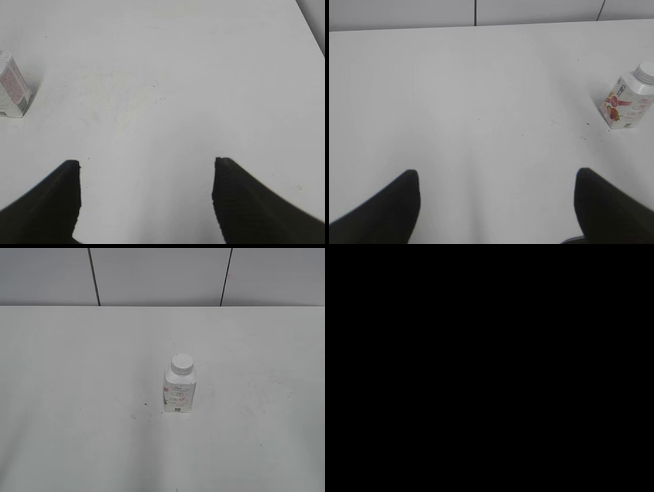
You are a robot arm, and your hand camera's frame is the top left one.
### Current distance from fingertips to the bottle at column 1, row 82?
Distance from the claw tips to the bottle at column 1, row 82 is estimated at 33.7 centimetres.

